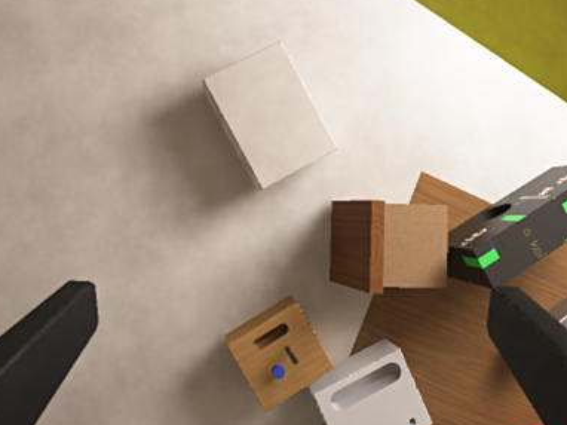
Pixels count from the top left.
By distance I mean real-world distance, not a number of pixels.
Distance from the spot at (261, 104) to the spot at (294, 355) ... 21.5 cm
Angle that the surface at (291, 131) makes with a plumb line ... 90°
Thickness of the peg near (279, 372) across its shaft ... 1.1 cm
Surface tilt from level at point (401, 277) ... 0°
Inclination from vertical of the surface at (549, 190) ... 1°
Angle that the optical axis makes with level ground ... 81°
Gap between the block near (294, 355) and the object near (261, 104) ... 10.4 cm
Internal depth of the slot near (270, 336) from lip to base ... 2.0 cm
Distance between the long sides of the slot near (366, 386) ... 1.8 cm
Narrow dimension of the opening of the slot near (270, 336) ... 1.0 cm
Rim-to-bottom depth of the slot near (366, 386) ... 1.9 cm
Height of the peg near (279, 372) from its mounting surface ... 0.6 cm
